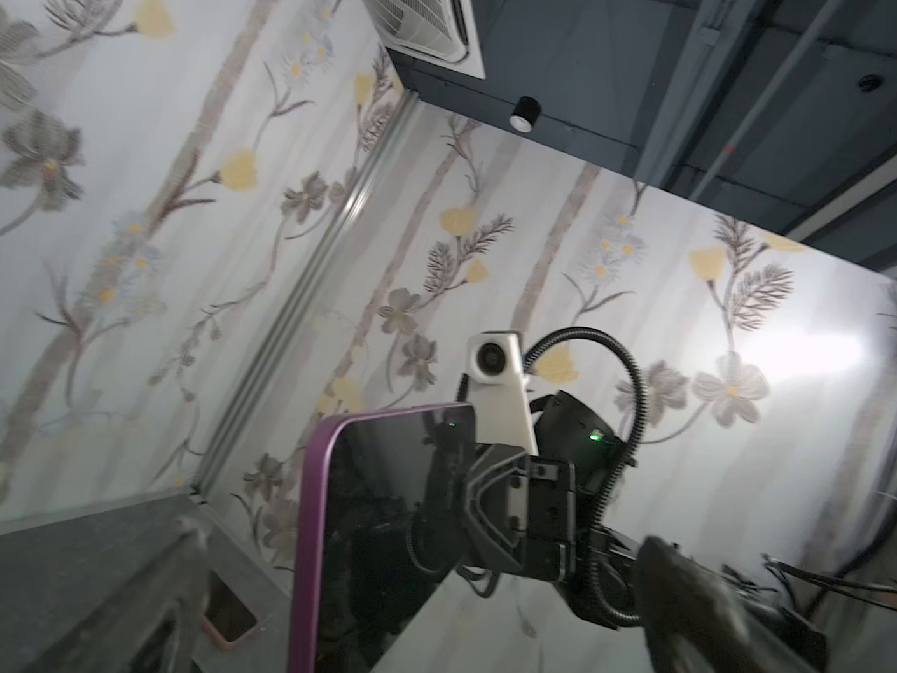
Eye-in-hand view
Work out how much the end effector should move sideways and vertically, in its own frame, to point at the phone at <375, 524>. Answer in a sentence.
In the gripper's frame, pointing the fingers straight at the phone at <375, 524> calls for a shift of 12 millimeters to the left and 27 millimeters down.
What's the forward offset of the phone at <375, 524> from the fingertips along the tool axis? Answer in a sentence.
The remaining forward travel before the fingers are even with the phone at <375, 524> is 27 millimeters.
